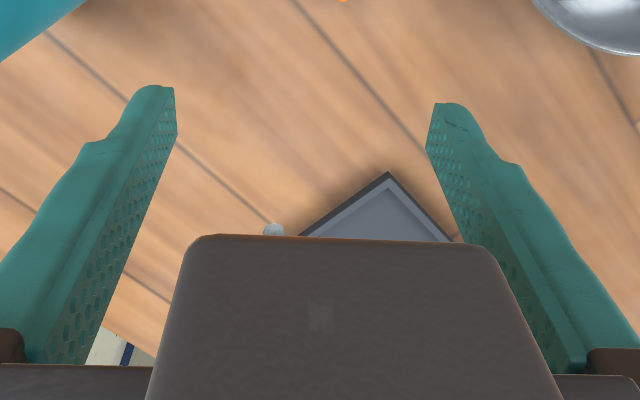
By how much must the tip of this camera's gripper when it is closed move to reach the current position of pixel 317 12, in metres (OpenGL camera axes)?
(0.003, 0.084, -0.137)

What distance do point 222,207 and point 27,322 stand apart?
11.90 inches

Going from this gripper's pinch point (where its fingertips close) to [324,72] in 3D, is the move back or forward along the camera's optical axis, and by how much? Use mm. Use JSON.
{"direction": "forward", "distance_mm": 158}

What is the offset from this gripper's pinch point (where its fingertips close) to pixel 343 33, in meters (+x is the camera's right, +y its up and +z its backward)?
(0.019, 0.074, -0.145)

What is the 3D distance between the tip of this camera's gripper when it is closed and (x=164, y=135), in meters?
0.044

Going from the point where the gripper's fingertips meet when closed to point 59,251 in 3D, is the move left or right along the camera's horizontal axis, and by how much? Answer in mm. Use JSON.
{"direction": "left", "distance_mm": 42}

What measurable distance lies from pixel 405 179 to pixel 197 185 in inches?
5.84

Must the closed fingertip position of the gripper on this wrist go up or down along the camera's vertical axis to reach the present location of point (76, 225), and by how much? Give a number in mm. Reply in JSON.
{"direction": "down", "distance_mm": 31}

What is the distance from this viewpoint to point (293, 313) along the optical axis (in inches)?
1.68

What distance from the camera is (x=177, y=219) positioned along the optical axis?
385 mm

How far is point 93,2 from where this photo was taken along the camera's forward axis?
0.297 metres

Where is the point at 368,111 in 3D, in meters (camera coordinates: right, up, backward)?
(0.032, 0.058, -0.341)

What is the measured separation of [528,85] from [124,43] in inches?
9.97

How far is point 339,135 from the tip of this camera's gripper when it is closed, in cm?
18.5

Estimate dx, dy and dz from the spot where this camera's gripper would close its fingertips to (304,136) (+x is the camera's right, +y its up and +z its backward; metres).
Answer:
(-0.006, 0.017, -0.183)

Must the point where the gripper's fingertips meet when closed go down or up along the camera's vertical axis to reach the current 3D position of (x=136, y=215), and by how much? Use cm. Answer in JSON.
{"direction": "down", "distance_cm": 3.0}

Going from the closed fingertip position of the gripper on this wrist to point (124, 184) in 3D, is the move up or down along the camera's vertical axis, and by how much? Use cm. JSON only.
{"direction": "down", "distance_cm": 2.3}

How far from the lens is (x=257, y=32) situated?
30.9 centimetres

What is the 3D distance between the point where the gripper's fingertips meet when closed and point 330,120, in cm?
17.9

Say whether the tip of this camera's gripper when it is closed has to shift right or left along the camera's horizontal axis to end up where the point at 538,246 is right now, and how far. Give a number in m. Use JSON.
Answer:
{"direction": "right", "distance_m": 0.049}
